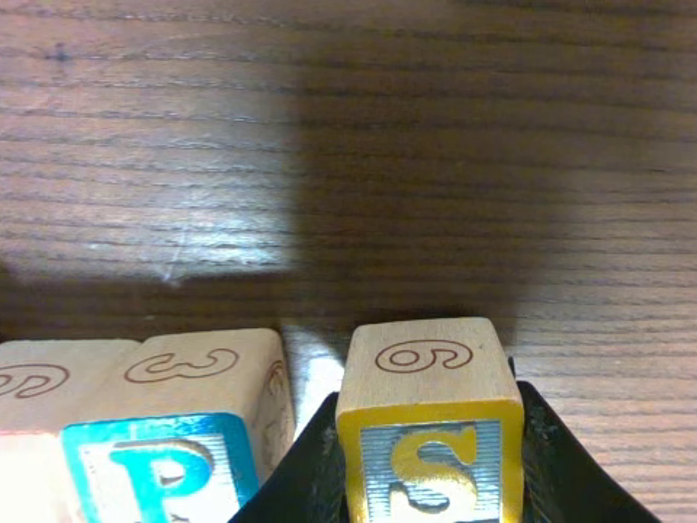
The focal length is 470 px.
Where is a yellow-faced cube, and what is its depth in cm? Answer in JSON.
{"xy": [429, 406], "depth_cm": 7.5}
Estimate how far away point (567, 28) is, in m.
0.089
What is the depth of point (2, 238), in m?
0.093
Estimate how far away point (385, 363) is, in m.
0.088
